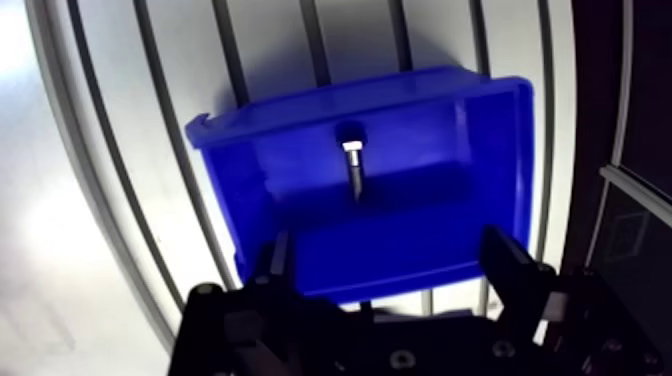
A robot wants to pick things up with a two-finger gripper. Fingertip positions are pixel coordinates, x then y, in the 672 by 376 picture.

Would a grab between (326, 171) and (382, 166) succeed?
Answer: Yes

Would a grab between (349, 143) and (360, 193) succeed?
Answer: No

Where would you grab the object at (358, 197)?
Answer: [[327, 169], [382, 168]]

